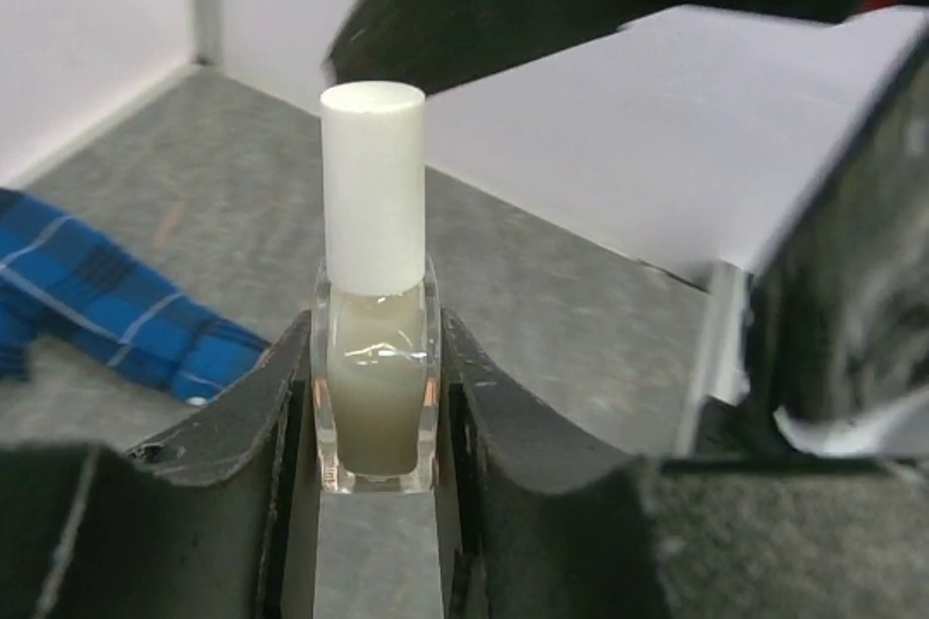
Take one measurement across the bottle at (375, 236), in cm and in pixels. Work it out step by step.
Real span ≈ 6.7 cm
Endpoints: (375, 81), (375, 490)
Span in pixels = 490 - 81 = 409 px
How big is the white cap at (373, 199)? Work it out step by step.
Real span ≈ 3.3 cm
Endpoints: (372, 81), (374, 294)
Span in pixels = sqrt((374 - 372)^2 + (294 - 81)^2) = 213 px
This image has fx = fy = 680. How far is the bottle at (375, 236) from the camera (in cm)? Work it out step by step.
Depth = focal length * real span / span in pixels = 680 * 6.7 / 409 = 11.1 cm
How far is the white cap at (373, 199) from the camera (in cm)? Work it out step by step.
Depth = focal length * real span / span in pixels = 680 * 3.3 / 213 = 10.5 cm
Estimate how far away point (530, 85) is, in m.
0.77
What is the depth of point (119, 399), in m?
0.57
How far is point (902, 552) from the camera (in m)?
0.03
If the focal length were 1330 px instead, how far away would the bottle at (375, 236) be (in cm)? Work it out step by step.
Depth = focal length * real span / span in pixels = 1330 * 6.7 / 409 = 21.8 cm
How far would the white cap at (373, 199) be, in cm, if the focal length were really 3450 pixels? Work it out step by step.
Depth = focal length * real span / span in pixels = 3450 * 3.3 / 213 = 53.5 cm
